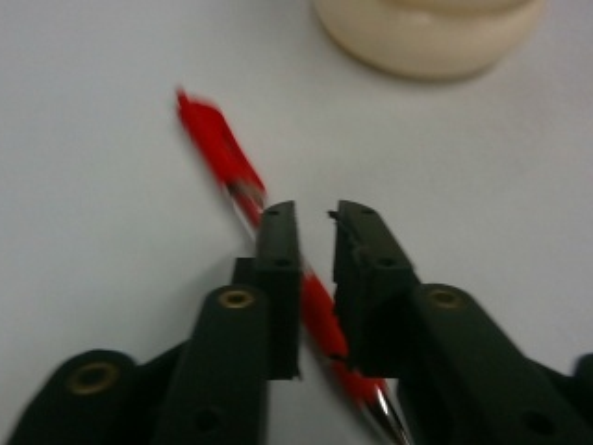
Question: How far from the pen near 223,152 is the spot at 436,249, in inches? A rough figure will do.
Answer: 3 in.

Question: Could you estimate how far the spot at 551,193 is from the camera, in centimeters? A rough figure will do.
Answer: 16 cm.

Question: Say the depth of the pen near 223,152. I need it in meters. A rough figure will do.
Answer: 0.15 m.

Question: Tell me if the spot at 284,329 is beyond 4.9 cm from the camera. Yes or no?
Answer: Yes.

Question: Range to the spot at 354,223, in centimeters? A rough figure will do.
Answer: 9 cm.

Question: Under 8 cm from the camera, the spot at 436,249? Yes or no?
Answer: No.

